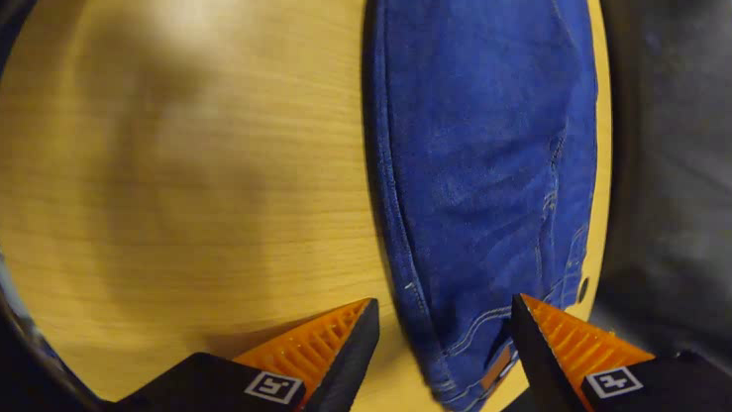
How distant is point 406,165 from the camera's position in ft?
0.44

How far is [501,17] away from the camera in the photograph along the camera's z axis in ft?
0.54

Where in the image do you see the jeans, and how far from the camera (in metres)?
[493, 106], 0.169 metres

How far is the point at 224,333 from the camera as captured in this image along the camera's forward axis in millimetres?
100

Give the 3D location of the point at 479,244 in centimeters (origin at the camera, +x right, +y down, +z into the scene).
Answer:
(6.6, 2.7, 17.7)

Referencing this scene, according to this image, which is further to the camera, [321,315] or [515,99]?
[515,99]

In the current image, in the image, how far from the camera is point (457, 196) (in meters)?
0.16

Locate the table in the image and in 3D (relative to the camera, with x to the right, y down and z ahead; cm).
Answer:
[202,149], at (-5.3, -1.8, 9.0)

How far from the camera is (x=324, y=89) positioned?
0.361 ft

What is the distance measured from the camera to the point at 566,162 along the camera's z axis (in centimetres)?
28.0

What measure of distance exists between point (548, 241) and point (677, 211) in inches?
16.76

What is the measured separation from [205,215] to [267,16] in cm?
7.9

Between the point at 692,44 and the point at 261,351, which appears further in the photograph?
the point at 692,44

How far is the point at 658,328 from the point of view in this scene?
430mm

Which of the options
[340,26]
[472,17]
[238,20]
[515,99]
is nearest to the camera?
[238,20]

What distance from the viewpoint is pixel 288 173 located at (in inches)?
4.29

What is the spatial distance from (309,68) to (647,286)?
73.6 cm

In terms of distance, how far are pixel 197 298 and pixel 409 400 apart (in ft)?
0.50

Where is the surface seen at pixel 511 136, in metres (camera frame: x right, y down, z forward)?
(0.094, -0.051, 0.186)
